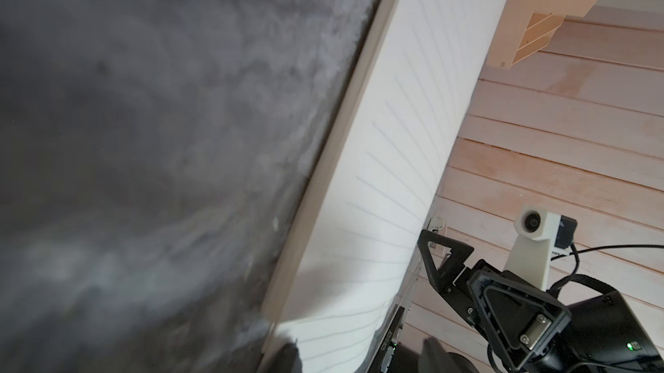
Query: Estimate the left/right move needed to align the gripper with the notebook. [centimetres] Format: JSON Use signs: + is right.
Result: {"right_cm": 4.4}
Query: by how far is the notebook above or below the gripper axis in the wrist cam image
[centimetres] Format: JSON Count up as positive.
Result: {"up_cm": 10.3}
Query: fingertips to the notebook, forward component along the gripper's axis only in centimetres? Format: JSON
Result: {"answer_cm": 8.2}
